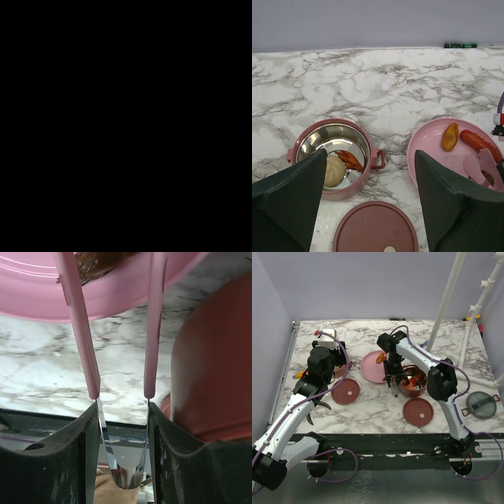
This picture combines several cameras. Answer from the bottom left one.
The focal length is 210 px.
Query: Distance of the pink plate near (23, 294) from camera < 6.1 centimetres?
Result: No.
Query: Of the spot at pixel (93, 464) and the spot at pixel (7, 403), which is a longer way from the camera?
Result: The spot at pixel (7, 403).
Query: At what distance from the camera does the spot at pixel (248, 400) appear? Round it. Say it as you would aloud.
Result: Nine centimetres.
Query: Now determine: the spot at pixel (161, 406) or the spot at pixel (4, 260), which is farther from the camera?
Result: The spot at pixel (161, 406).
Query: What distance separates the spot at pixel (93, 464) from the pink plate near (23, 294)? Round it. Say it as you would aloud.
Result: Eleven centimetres.
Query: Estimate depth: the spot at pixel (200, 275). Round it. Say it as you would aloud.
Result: Twelve centimetres.
